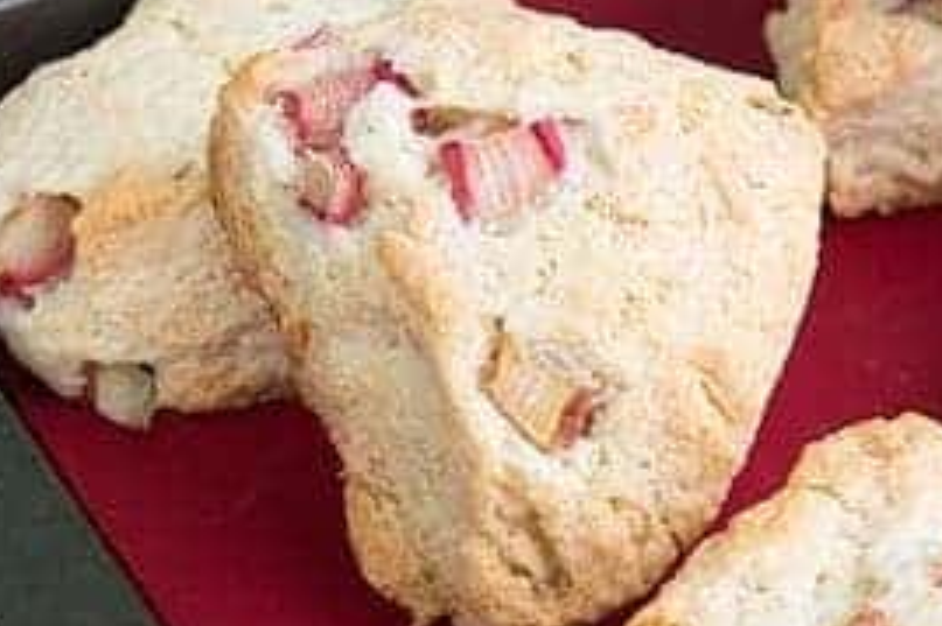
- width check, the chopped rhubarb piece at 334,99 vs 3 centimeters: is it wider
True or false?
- False.
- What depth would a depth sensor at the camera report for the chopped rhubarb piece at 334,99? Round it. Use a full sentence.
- The scene depth at the chopped rhubarb piece at 334,99 is 46 centimeters.
